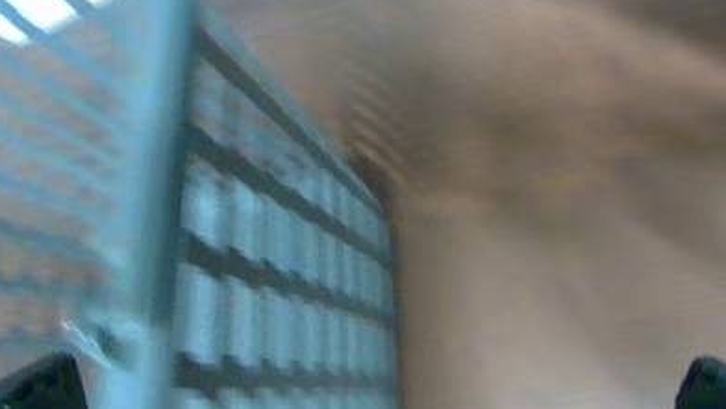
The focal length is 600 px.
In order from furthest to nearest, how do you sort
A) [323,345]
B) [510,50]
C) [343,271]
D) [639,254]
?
1. [510,50]
2. [639,254]
3. [343,271]
4. [323,345]

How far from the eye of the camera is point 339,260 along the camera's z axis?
0.978 ft

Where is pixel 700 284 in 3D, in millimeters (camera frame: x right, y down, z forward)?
(192, 45, 335)

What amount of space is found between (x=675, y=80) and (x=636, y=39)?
3.9 cm

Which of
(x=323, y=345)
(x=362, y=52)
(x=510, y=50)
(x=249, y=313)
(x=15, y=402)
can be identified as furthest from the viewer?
(x=362, y=52)

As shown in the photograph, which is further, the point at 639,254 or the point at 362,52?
the point at 362,52

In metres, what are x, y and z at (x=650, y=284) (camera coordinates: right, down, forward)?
(0.168, 0.046, 0.346)

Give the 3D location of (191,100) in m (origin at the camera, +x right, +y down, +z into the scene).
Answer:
(-0.050, -0.030, 0.176)

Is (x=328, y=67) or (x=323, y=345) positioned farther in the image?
(x=328, y=67)

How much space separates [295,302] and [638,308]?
0.704 ft

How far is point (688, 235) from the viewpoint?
13.58 inches

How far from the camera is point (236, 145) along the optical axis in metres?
0.21

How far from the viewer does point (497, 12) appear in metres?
0.44

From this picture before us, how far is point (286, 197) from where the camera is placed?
9.77 inches

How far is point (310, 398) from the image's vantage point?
9.55 inches

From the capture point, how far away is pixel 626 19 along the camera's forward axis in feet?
1.29

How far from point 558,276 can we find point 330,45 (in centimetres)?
26.1

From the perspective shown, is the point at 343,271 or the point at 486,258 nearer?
the point at 343,271

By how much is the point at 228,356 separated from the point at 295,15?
0.39 meters

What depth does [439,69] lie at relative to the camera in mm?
444

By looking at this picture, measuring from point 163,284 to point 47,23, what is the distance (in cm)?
18.6

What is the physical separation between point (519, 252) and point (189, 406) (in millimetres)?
261

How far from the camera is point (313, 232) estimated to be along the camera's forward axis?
271 mm
